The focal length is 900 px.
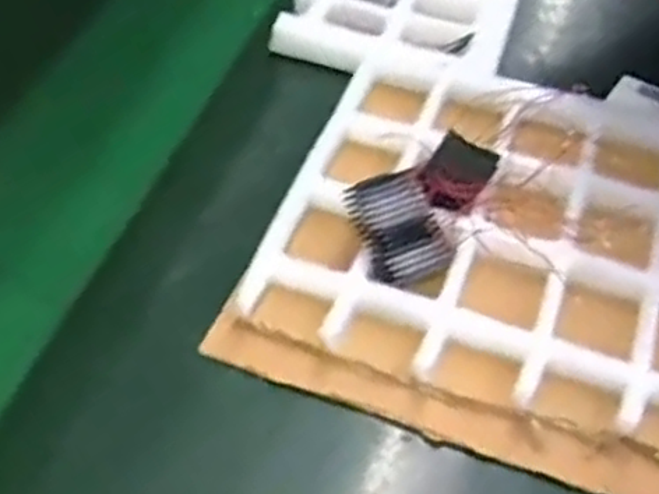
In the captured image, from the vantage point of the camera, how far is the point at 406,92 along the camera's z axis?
584 millimetres

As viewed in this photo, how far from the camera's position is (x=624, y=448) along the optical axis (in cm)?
44.1

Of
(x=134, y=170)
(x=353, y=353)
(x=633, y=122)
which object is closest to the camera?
(x=353, y=353)

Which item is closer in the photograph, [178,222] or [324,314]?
[324,314]

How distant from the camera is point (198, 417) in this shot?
490 millimetres

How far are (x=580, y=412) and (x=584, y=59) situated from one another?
35.2cm

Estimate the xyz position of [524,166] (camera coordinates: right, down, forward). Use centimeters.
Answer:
(11.2, -4.7, 51.6)

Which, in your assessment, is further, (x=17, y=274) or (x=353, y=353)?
(x=17, y=274)

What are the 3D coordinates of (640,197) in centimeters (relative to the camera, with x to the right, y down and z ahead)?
(17.4, -2.8, 50.4)

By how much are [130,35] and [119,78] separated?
5.5 centimetres

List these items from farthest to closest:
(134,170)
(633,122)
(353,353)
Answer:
(134,170) → (633,122) → (353,353)

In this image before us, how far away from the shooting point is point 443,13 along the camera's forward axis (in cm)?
61.6

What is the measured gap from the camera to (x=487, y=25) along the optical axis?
599 millimetres

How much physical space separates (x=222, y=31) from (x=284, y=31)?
8.6 cm

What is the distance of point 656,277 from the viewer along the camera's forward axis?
47.9cm

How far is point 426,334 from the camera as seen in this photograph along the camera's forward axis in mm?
460

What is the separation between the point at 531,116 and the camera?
1.802ft

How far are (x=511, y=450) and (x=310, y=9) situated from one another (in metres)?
0.331

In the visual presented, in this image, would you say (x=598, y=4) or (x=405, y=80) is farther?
(x=598, y=4)

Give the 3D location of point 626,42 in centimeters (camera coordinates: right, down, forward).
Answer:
(22.4, -15.5, 66.6)

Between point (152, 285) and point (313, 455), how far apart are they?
0.136m

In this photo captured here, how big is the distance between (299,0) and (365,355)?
0.288m

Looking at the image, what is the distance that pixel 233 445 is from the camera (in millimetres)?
486
